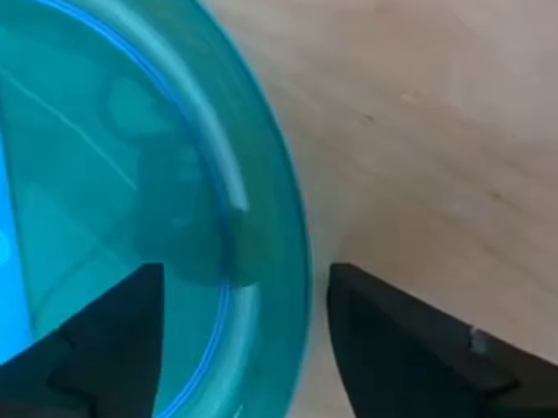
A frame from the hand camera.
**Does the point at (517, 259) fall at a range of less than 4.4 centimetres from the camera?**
no

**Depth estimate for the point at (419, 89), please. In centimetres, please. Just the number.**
9.9

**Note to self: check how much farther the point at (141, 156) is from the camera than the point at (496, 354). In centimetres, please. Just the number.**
3.6

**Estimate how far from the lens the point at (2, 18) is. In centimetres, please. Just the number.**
10.5

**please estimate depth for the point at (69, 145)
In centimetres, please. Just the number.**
11.0

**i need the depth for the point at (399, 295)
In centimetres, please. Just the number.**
9.2

